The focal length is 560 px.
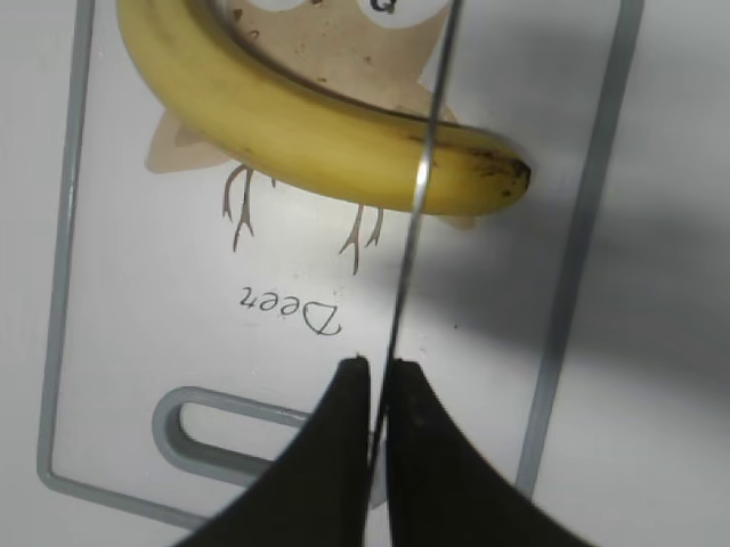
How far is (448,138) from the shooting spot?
186 millimetres

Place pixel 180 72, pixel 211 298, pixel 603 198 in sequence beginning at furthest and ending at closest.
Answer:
pixel 211 298, pixel 603 198, pixel 180 72

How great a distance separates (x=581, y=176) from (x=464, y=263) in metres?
0.054

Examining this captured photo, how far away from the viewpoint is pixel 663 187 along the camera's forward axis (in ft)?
0.692

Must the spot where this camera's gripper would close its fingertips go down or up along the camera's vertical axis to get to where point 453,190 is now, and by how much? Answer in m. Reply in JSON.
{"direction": "up", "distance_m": 0.054}

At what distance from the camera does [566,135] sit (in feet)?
0.690

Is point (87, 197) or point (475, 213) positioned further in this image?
point (87, 197)

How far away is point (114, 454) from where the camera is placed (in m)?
0.260

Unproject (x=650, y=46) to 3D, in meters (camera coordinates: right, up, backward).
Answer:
(0.102, 0.075, -0.204)

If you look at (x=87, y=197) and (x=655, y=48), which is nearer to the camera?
(x=655, y=48)

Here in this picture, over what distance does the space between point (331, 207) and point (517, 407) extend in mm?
111

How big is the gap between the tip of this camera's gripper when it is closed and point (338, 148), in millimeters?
97

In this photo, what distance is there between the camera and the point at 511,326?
22.4 cm

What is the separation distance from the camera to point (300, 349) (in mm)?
238

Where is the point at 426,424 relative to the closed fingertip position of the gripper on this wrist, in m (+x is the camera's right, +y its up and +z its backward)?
(0.007, 0.005, 0.030)

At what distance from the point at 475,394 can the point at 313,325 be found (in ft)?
0.238

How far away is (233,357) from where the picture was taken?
0.244 m

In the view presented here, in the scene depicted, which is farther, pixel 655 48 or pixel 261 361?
pixel 261 361

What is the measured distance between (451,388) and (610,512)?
0.083 metres

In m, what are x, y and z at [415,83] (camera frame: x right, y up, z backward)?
(0.018, 0.065, -0.213)

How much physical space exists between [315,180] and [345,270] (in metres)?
0.048

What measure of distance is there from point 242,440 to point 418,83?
0.170 metres

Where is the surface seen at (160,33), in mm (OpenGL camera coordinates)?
(-71, 76, -193)

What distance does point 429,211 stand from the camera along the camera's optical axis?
194mm

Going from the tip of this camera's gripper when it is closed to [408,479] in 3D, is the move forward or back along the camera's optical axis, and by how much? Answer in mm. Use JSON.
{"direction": "back", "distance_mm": 42}

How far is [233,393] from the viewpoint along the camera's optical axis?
0.247 metres

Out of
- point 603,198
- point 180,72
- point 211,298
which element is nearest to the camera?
point 180,72
